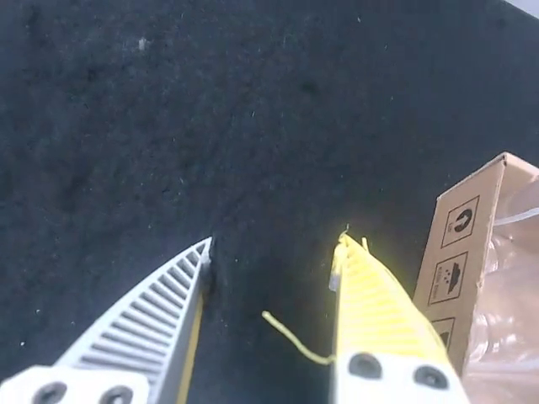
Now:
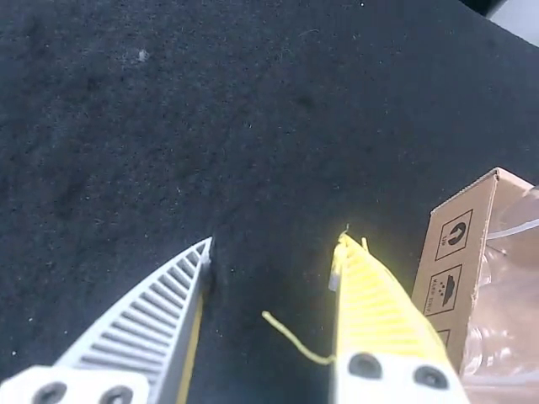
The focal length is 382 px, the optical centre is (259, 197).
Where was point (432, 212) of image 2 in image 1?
[438, 198]
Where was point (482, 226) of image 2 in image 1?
[489, 213]
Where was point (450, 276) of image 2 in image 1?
[455, 264]
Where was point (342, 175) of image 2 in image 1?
[346, 163]
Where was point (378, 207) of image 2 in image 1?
[383, 195]
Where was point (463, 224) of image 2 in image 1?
[470, 210]
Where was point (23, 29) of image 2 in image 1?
[21, 19]
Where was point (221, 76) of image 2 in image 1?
[223, 63]
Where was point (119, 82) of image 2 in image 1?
[119, 71]
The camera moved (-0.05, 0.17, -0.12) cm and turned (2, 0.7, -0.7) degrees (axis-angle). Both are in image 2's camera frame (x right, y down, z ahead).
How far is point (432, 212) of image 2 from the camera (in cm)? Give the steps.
In image 1: (438, 198)
Lens distortion: small
Without the rotation = (438, 198) rotated by (-2, -0.7, 0.7) degrees = (432, 213)
Shift in y = 213 - 212 = 1 px, too small to triangulate
Depth ≈ 23.2 cm
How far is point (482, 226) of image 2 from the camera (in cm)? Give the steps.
In image 1: (489, 213)
Lens distortion: small
Without the rotation = (489, 213) rotated by (-2, -0.7, 0.7) degrees = (483, 229)
Shift in y = 229 - 226 = 3 px, too small to triangulate
Depth ≈ 17.5 cm
